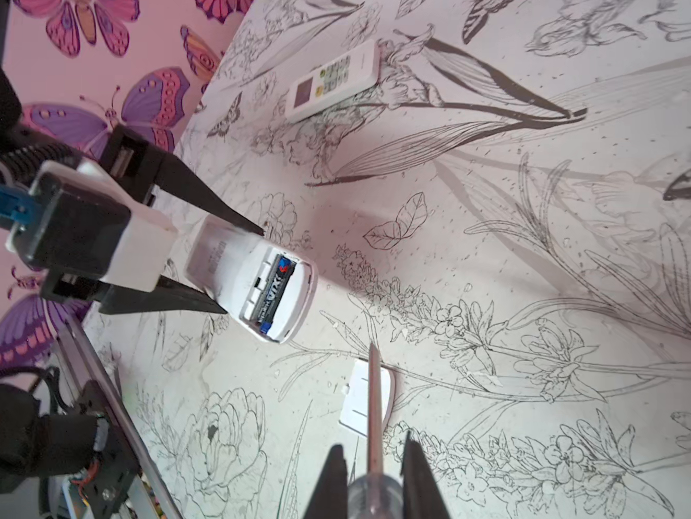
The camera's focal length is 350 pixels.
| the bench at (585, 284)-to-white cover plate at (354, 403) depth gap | 7 cm |
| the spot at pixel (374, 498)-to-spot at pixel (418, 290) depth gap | 20 cm |
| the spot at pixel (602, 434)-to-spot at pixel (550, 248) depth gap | 5 cm |
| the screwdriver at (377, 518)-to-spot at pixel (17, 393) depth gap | 34 cm |
